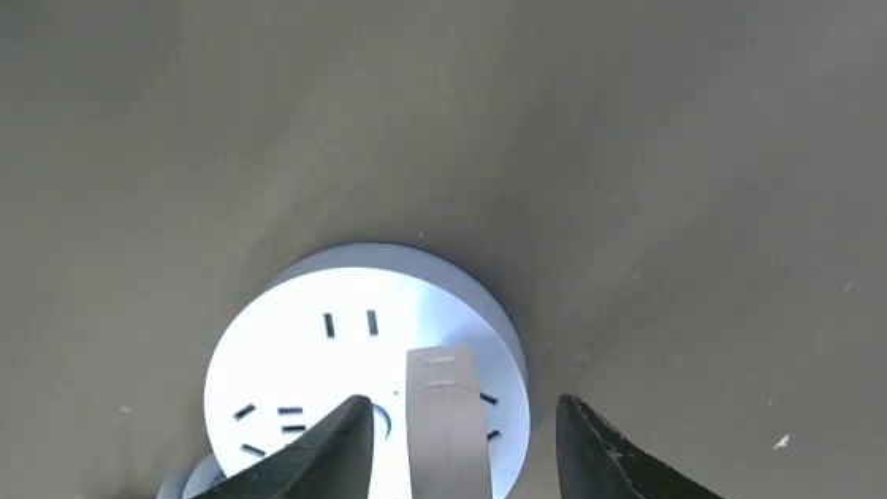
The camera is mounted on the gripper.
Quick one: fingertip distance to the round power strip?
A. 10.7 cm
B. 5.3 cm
B.
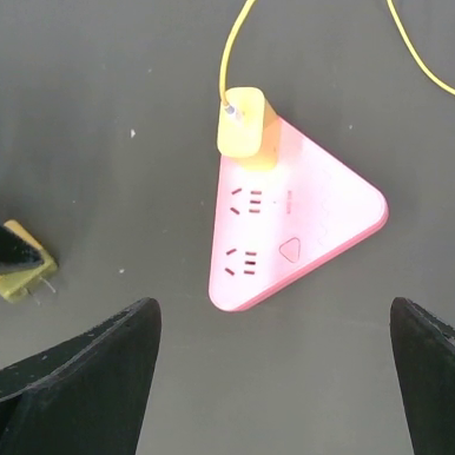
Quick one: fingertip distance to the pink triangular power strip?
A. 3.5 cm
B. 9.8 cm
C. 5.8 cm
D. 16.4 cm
D.
